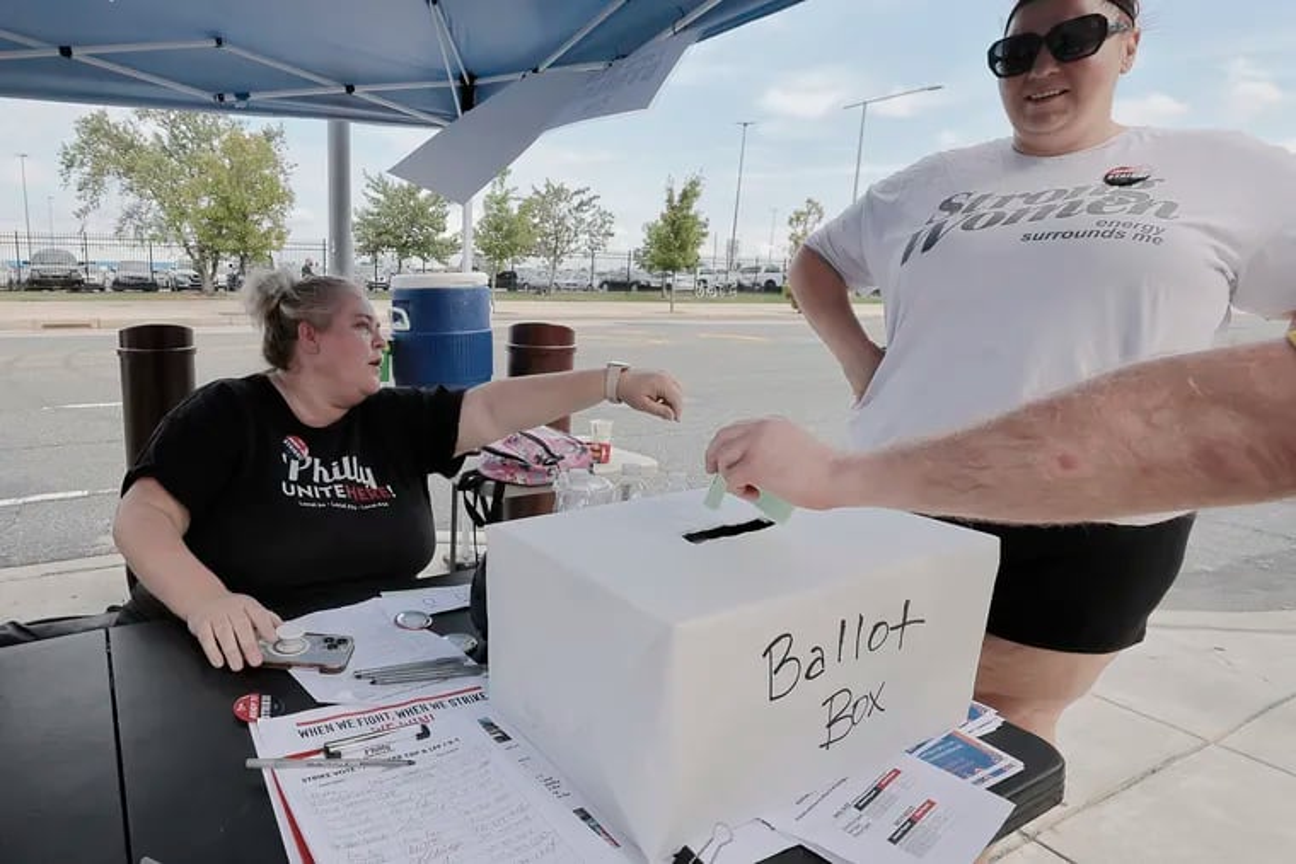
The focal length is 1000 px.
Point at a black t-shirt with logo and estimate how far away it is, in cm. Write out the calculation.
Location: (302, 488)
Edge pixels: (125, 491), (456, 471)
Size in the image = √((456 − 125)² + (491 − 471)²) = 332 px
Actual size ≈ 46.0 cm
Distance = focal length × actual size / size in the image = 1000 × 46.0 / 332 = 138.6 cm
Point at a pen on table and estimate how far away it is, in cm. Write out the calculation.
Location: (328, 762)
Edge pixels: (244, 764), (413, 762)
Size in the image = √((413 − 244)² + (764 − 762)²) = 169 px
Actual size ≈ 14.4 cm
Distance = focal length × actual size / size in the image = 1000 × 14.4 / 169 = 85.2 cm
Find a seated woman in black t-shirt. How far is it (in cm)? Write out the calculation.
Location: (318, 467)
Edge pixels: (128, 559), (665, 375)
Size in the image = √((665 − 128)² + (559 − 375)²) = 568 px
Actual size ≈ 79.8 cm
Distance = focal length × actual size / size in the image = 1000 × 79.8 / 568 = 140.5 cm
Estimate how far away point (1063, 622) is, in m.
1.15
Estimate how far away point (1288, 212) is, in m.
1.08
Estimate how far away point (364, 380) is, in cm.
150.9
